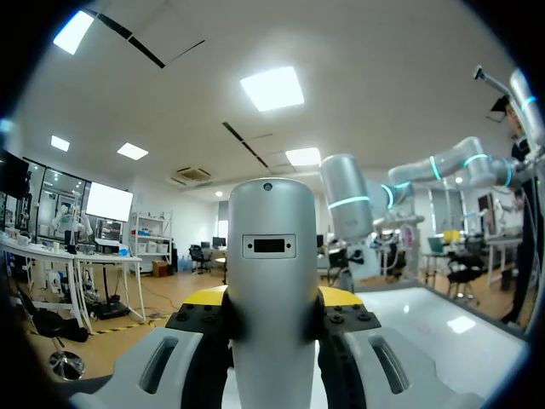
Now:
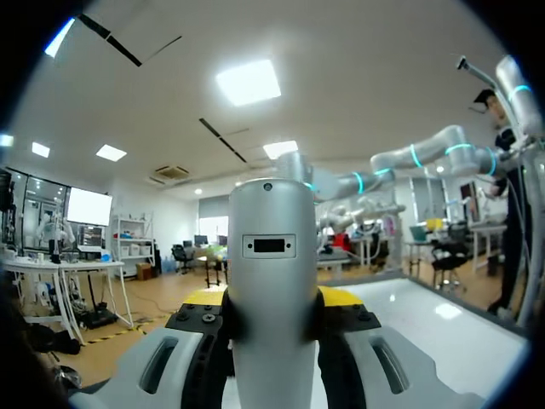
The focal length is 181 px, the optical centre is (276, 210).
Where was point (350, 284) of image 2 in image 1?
[364, 291]
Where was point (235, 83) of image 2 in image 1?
[258, 89]
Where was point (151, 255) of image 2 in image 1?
[168, 253]
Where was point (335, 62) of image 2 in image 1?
[356, 70]
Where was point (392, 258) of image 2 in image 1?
[408, 269]
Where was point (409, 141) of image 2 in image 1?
[429, 153]
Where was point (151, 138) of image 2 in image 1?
[173, 139]
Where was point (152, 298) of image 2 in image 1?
[167, 295]
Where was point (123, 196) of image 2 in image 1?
[144, 194]
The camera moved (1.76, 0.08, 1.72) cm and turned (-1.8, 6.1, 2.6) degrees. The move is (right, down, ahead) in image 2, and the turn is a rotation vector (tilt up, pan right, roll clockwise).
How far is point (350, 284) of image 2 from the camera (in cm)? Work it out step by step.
Same point in image 1: (364, 291)
Lens distortion: too large to triangulate
Depth by eye ≈ 65.5 cm
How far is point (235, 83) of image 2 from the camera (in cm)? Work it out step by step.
Same point in image 1: (258, 89)
Lens distortion: too large to triangulate
Depth by eye ≈ 155.0 cm
